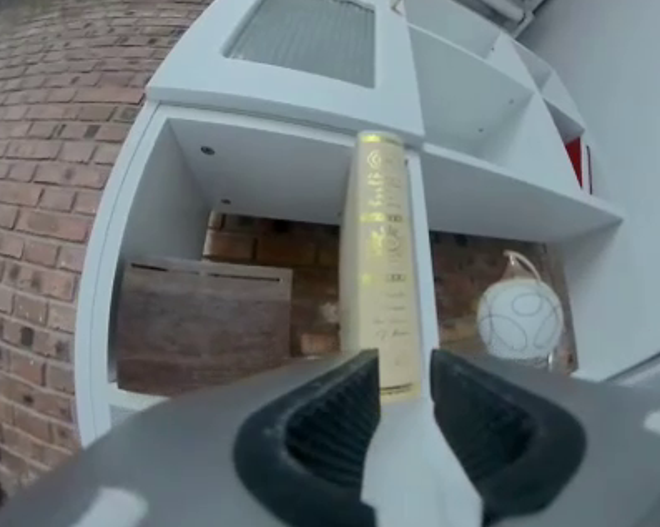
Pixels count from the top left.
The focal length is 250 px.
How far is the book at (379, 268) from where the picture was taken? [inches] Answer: About 7.2 in
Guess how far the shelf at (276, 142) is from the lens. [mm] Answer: About 246 mm
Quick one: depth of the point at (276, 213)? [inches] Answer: About 16.8 in
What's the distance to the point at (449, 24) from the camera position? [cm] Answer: About 49.0 cm
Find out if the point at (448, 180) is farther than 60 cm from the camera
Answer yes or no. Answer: No
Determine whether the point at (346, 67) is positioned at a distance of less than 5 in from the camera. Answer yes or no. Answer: No
